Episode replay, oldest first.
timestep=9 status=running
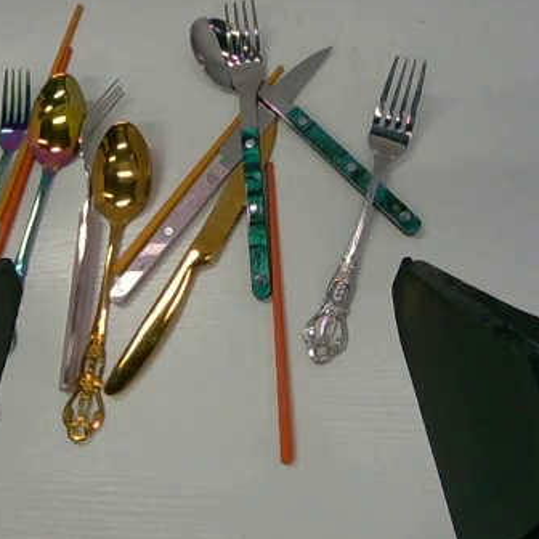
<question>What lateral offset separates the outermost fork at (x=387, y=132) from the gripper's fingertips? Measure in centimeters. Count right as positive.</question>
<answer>12.0</answer>
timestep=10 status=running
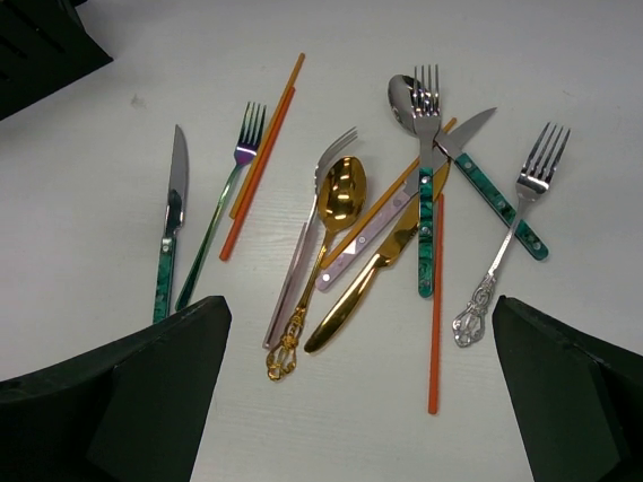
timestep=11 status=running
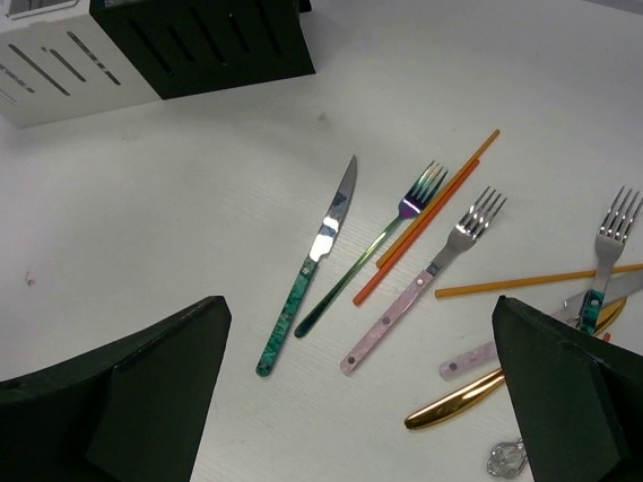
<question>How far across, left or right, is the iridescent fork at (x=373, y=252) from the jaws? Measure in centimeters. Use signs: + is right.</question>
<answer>1.4</answer>
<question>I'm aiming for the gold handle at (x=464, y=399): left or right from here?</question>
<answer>right</answer>
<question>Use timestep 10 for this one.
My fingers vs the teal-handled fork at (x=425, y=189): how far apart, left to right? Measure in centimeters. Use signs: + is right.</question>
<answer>5.8</answer>
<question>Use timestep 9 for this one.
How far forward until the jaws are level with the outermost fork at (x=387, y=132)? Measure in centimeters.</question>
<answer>21.5</answer>
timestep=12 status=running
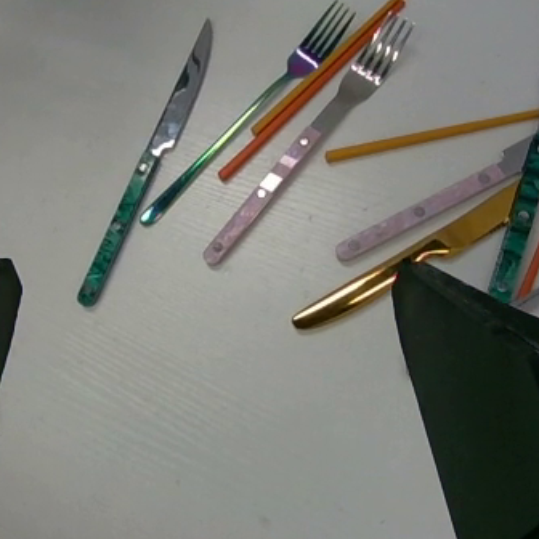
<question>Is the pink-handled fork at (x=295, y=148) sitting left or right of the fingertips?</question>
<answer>right</answer>
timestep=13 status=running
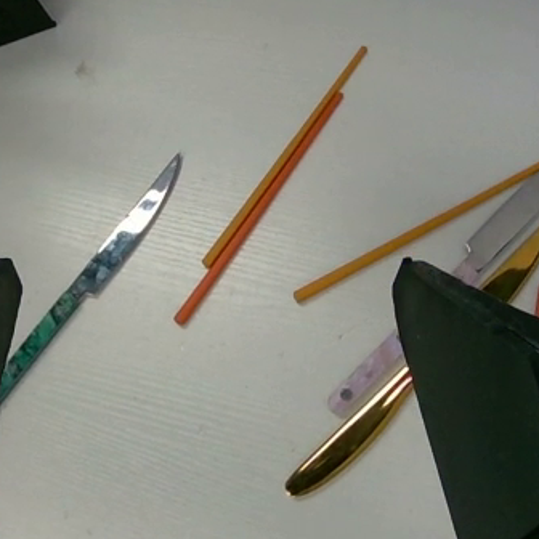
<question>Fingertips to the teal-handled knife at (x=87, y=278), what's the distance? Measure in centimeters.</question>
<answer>27.8</answer>
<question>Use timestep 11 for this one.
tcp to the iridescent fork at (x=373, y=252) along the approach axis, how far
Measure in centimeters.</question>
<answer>18.9</answer>
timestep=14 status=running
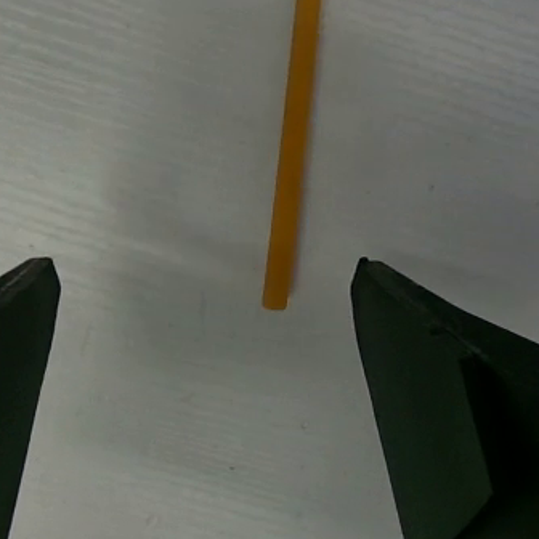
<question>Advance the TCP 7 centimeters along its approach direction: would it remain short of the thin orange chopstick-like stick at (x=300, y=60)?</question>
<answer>No</answer>
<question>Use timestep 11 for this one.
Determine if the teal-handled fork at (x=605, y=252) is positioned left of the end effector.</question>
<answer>No</answer>
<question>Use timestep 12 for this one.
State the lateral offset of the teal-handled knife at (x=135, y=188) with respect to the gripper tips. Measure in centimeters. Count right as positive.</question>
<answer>-4.7</answer>
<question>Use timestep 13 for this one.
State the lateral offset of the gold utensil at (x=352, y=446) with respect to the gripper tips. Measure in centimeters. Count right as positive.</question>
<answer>8.2</answer>
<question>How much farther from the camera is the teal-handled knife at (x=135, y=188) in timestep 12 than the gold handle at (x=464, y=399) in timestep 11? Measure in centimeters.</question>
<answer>7.7</answer>
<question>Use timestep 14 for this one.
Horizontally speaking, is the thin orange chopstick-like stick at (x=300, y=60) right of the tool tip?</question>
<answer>Yes</answer>
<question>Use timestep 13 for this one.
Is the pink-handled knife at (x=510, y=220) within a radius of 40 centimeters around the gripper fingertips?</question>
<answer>Yes</answer>
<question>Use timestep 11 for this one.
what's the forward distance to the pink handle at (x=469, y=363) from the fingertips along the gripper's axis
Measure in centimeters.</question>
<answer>8.8</answer>
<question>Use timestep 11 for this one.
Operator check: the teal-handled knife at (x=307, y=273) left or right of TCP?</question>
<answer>left</answer>
